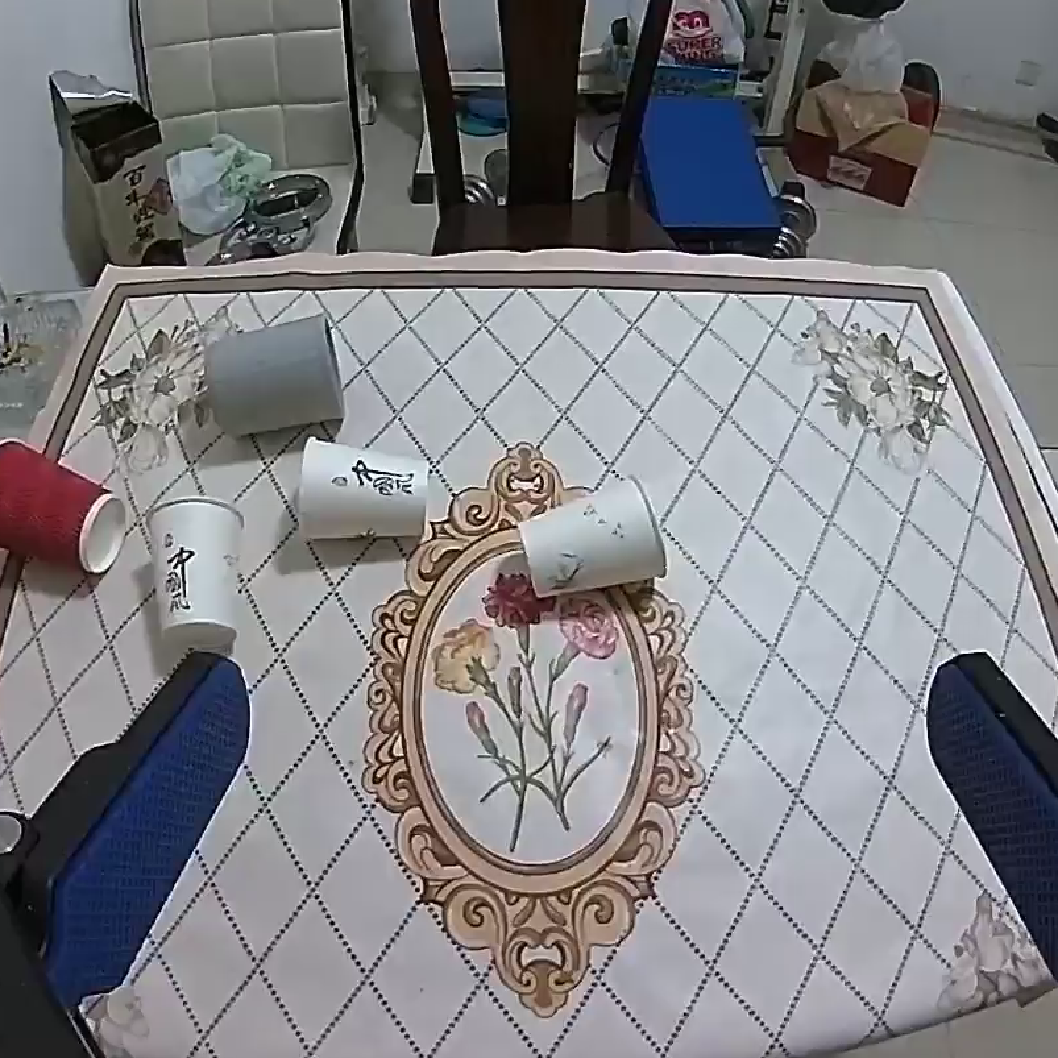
[request] Swinging the camera to the left, is the grey cup at <268, 378> lost from view later or earlier than the middle of the current shot?
(a) later (b) earlier
[reply] (a) later
[request] From the camera's view, which side of the grey cup at <268, 378> should you push, left or right, to slide it away from the plain white cup at <597, 539>?
(a) left (b) right
[reply] (b) right
